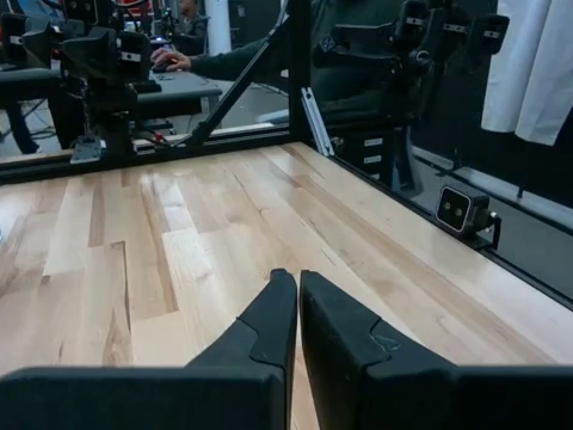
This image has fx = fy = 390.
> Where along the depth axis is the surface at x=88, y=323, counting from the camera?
approximately 333mm
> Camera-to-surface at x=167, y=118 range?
approximately 1113mm
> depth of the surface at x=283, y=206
approximately 545mm
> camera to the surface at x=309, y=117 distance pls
approximately 778mm
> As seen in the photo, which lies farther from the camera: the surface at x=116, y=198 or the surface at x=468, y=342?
the surface at x=116, y=198
